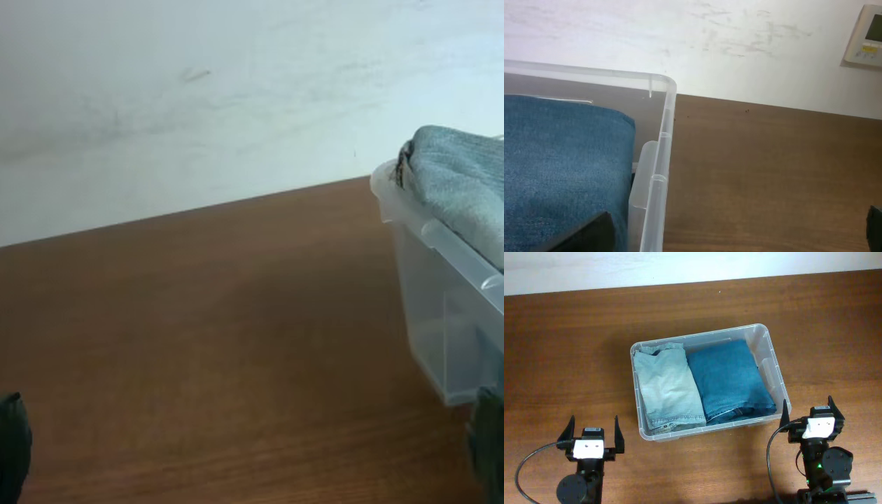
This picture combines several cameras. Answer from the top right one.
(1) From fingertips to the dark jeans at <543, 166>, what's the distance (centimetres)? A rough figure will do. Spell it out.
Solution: Seventeen centimetres
